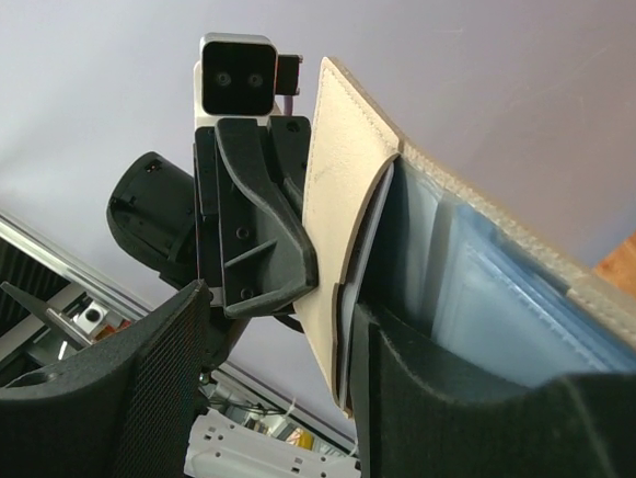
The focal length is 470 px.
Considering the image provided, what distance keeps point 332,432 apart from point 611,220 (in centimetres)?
59.3

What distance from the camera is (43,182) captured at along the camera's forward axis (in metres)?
0.79

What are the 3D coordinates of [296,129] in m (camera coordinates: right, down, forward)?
(-0.012, -0.059, 0.252)

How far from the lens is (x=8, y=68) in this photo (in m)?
0.71

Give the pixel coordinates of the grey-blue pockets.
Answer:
(504, 298)

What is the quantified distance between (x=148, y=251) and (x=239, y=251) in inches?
5.04

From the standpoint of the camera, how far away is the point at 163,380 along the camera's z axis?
9.1 cm

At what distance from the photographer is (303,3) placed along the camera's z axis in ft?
1.93

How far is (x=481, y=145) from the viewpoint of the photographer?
0.62 meters

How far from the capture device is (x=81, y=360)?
0.269 ft

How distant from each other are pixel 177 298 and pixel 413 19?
554 mm

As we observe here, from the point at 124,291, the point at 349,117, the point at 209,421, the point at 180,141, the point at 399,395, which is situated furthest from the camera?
the point at 124,291

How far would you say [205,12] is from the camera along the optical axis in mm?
610

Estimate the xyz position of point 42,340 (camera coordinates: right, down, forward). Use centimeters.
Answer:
(-254.8, 93.4, 421.8)

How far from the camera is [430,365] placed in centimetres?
8.2

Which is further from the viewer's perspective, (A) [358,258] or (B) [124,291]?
(B) [124,291]

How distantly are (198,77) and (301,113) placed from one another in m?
0.39

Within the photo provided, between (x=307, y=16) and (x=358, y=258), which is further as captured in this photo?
(x=307, y=16)
